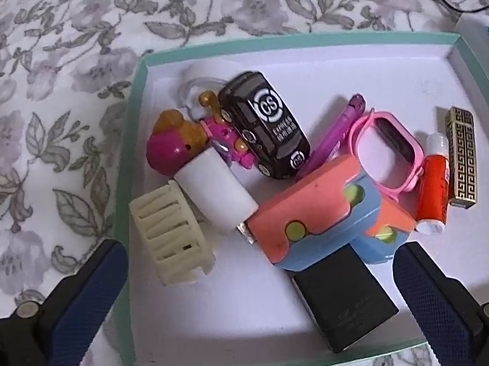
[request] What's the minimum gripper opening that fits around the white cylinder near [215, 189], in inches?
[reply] Around 1.0 in.
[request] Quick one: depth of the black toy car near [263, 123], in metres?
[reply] Around 0.183 m.
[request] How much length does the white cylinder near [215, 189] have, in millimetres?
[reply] Around 42 mm.
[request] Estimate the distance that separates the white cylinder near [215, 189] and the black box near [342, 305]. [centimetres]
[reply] Around 9.2 cm.
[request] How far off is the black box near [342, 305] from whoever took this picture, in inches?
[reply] Around 5.9 in.
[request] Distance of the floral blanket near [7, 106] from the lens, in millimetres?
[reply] Around 275 mm.
